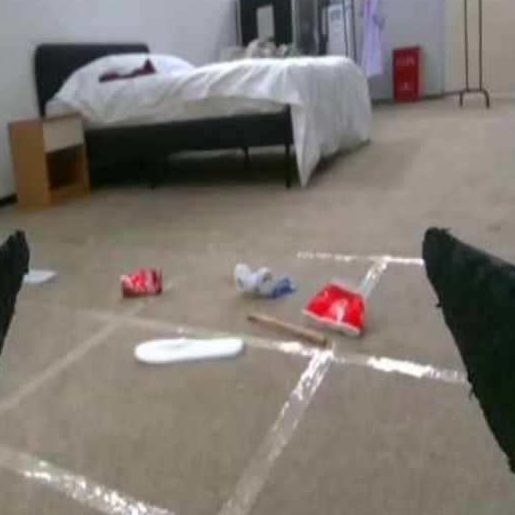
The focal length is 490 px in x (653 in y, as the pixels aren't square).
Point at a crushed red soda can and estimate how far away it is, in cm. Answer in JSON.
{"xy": [143, 282], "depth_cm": 161.9}
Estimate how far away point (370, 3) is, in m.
4.85
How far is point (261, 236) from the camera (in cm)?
201.9
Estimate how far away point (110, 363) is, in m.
1.23
